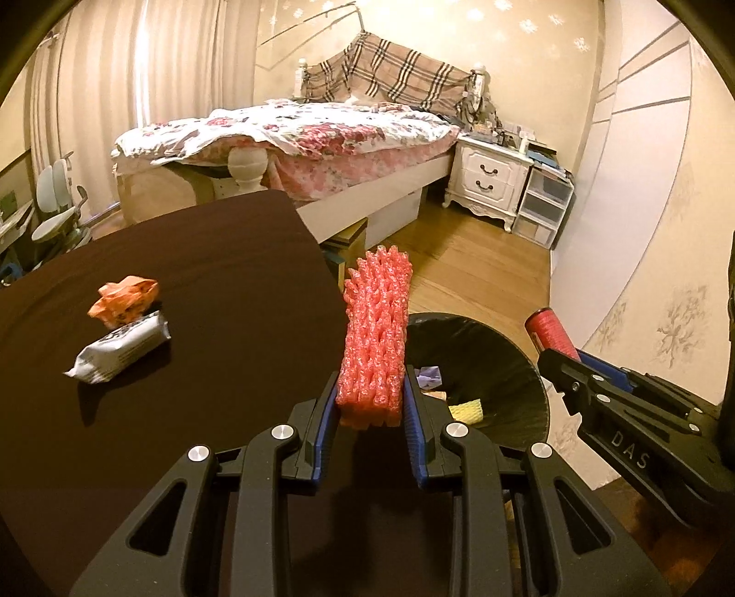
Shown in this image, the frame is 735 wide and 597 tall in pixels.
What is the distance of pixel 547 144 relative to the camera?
1.516m

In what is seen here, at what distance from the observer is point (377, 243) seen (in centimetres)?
139.4

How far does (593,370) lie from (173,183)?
1.106m

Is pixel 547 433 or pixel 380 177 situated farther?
pixel 380 177

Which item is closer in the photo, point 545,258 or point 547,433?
point 547,433

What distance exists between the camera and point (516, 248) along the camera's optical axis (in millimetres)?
1592

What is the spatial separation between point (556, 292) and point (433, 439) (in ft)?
4.490

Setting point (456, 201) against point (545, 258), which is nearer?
point (545, 258)

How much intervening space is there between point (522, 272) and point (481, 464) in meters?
1.583

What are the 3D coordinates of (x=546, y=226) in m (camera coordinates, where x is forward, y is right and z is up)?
(1.579, 1.204, 0.560)

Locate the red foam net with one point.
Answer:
(374, 348)

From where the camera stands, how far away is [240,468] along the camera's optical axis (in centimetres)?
6.3

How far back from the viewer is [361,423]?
0.102m

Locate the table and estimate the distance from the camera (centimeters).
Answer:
(207,294), 20.9 centimeters

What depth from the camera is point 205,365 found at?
0.160m

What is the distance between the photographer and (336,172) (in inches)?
31.49

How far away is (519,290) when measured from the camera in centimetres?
125.5

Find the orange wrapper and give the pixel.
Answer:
[124, 300]

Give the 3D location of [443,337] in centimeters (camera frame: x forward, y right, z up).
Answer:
(39.6, 10.8, -4.1)

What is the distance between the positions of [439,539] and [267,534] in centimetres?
10.4

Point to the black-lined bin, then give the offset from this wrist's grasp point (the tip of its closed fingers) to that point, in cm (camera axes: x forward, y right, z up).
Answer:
[514,368], offset (22.2, 20.5, -4.8)
